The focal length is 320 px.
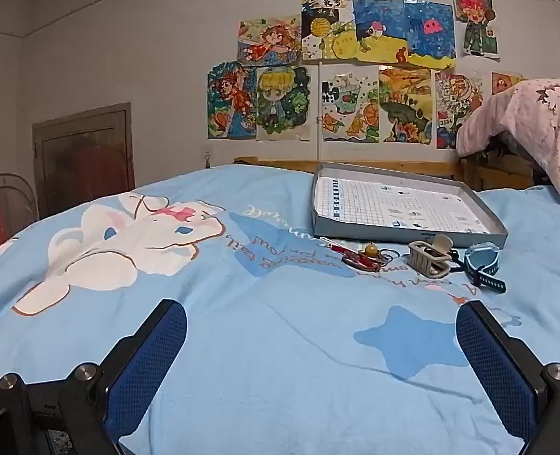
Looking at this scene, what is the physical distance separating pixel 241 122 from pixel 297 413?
146.4 cm

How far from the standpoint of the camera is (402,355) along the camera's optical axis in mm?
226

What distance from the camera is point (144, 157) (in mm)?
1637

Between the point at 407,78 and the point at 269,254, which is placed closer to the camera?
the point at 269,254

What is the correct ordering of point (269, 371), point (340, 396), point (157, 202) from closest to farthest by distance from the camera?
point (340, 396) → point (269, 371) → point (157, 202)

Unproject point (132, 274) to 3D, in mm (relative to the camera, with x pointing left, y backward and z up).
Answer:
(142, -286, -46)

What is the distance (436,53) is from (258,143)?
38.35 inches

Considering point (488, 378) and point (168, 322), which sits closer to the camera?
point (488, 378)

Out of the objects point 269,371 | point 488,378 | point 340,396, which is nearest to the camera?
point 488,378

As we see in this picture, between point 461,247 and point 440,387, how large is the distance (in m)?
0.357

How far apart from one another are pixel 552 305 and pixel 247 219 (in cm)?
41.8

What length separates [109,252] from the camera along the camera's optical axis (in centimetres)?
31.7

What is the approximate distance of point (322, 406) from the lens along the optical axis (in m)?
0.195

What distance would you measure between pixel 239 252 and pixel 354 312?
0.536 ft

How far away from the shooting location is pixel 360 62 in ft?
4.360

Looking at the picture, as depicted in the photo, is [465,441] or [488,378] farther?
[465,441]

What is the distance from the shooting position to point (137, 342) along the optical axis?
7.9 cm

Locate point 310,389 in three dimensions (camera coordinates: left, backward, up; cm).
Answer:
(-1.8, -20.9, -11.4)

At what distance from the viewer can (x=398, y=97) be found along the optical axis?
52.94 inches

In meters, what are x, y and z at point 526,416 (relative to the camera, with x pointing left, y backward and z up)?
(-0.055, -0.049, -0.046)

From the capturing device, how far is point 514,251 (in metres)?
0.434

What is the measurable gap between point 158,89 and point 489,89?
5.585 feet

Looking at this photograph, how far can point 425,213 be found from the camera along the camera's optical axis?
1.928 feet
